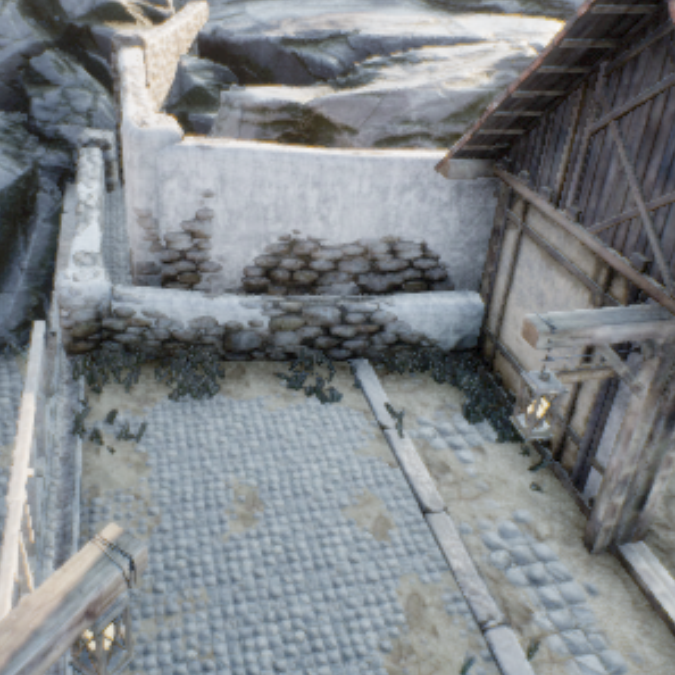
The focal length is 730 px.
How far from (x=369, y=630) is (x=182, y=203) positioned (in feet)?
18.7

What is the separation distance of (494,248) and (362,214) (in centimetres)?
186

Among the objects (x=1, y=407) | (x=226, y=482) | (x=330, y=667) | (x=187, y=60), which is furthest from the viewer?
(x=187, y=60)

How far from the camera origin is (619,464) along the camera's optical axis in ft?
24.7

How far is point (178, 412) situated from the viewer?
947 centimetres

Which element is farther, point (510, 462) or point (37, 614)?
point (510, 462)

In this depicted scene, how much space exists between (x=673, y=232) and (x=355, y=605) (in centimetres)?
454

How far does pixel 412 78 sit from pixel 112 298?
24.6 ft

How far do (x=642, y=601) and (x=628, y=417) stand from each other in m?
1.93

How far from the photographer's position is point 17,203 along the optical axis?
15.3 meters

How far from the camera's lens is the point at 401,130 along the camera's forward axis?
40.9 feet

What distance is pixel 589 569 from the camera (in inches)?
316

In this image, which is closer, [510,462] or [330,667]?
[330,667]

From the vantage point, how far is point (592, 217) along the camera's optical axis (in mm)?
7525

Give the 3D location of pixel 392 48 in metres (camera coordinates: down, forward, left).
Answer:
(-6.83, 16.65, -1.26)

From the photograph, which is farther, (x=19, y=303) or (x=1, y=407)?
(x=19, y=303)

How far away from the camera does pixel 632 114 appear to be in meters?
6.76

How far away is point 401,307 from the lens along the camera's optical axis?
407 inches

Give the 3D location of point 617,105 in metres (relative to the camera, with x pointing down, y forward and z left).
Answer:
(-2.24, 6.95, -2.65)

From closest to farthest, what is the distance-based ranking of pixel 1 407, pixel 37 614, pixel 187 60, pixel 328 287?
pixel 37 614, pixel 328 287, pixel 1 407, pixel 187 60

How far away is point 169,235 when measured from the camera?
9.83 m

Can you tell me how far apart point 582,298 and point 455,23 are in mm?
11932

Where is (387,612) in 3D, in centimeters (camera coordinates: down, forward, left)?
(261, 735, -46)
